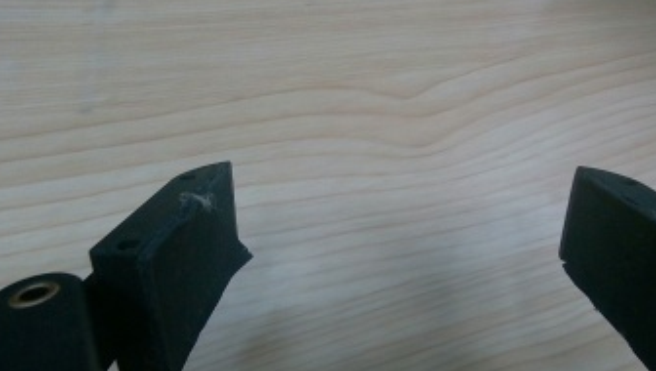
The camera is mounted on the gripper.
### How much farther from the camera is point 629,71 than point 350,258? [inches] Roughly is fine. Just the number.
2

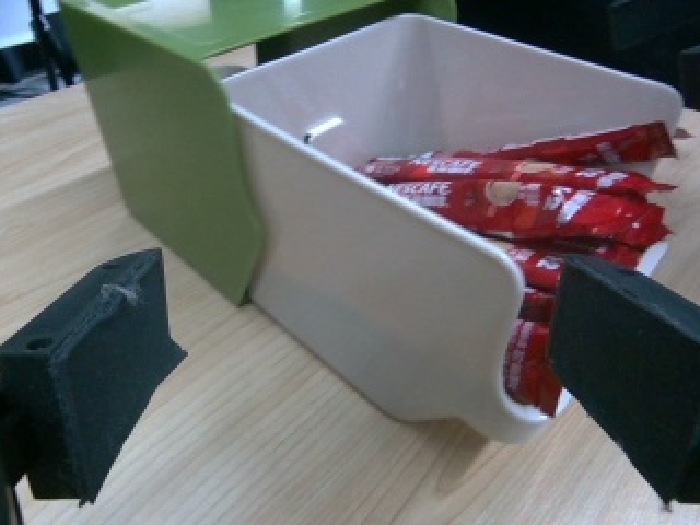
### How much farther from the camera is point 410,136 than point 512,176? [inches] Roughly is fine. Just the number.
3

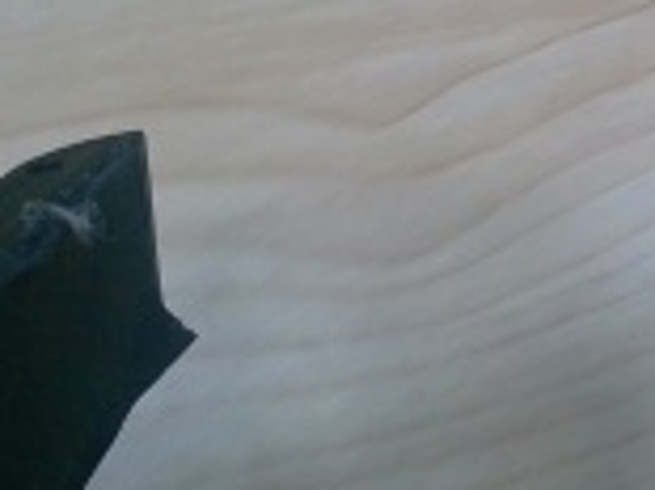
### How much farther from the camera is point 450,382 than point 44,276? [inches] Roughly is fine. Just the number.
2

